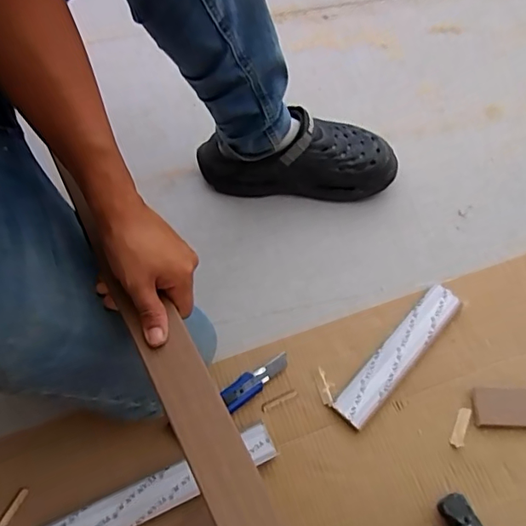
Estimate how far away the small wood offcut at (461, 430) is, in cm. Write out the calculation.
Opposite edges: (465, 407), (455, 448)
Physical span ≈ 5.4 cm
Span in pixels = sqrt((465 - 455)^2 + (448 - 407)^2) = 42 px
Focal length ≈ 500 px
Depth = focal length * physical span / span in pixels = 500 * 5.4 / 42 = 64.3 cm
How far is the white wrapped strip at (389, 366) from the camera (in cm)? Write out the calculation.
Opposite edges: (451, 290), (343, 418)
Physical span ≈ 23.0 cm
Span in pixels = sqrt((451 - 343)^2 + (418 - 290)^2) = 167 px
Depth = focal length * physical span / span in pixels = 500 * 23.0 / 167 = 68.9 cm
